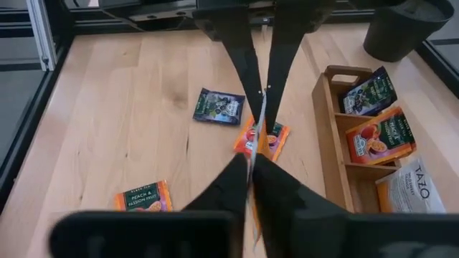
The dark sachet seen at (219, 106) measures 7.4 centimetres across.
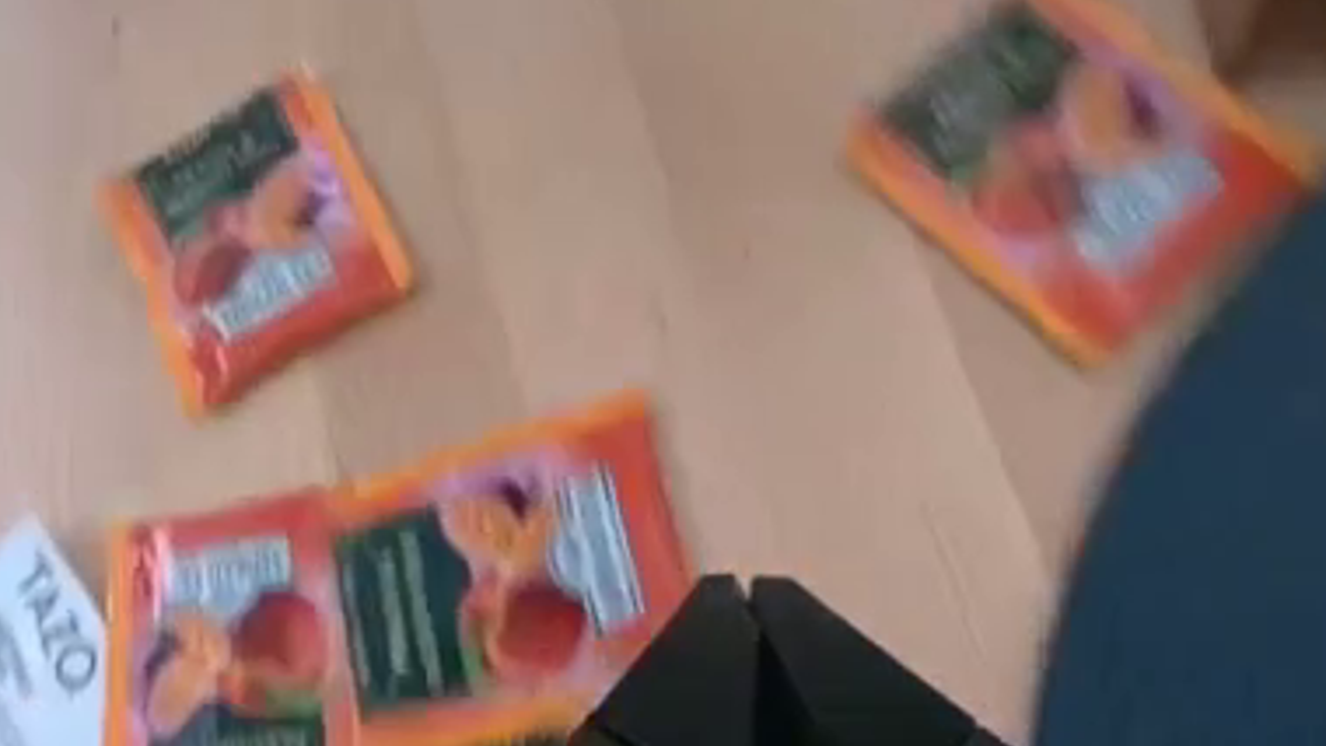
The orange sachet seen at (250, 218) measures 6.3 centimetres across.
